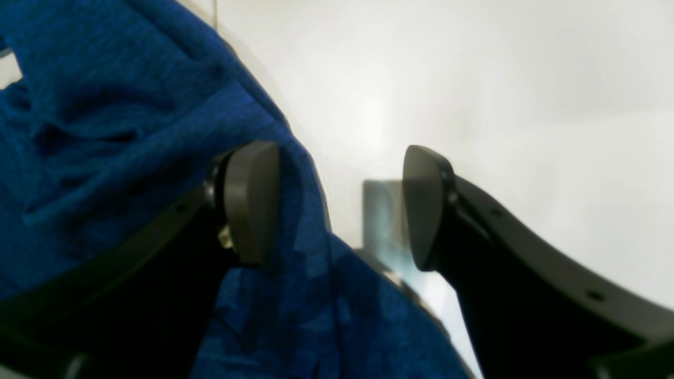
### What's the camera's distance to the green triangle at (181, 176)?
This image doesn't seem to have a green triangle in it.

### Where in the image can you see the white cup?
No white cup in view, so I can't say.

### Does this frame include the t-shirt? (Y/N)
Y

